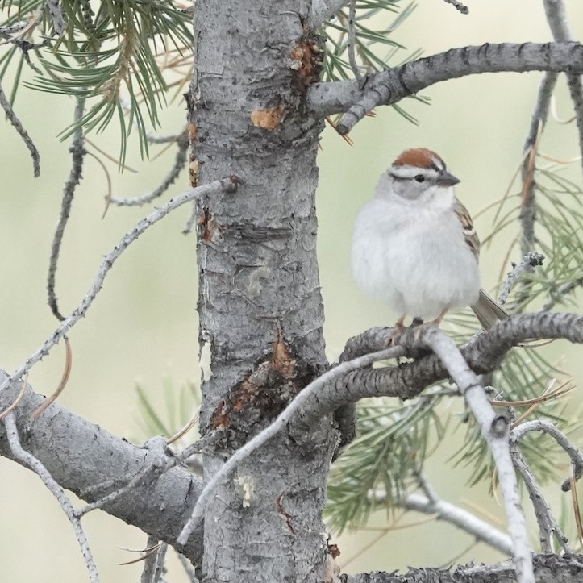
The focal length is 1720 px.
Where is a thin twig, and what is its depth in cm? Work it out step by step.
Pixel: (275, 430)
Opposite edges: (178, 536), (401, 347)
Size in the image = √((401 − 178)² + (536 − 347)²) = 292 px
Real size ≈ 13.5 cm
Depth = focal length × real size / size in the image = 1720 × 13.5 / 292 = 79.5 cm
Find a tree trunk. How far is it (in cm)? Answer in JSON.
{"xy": [267, 167], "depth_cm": 91.2}
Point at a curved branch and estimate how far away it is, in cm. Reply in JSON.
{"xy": [471, 64], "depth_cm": 82.3}
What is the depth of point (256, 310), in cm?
92.0
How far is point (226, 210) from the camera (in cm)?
91.4
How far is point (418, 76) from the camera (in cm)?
84.0
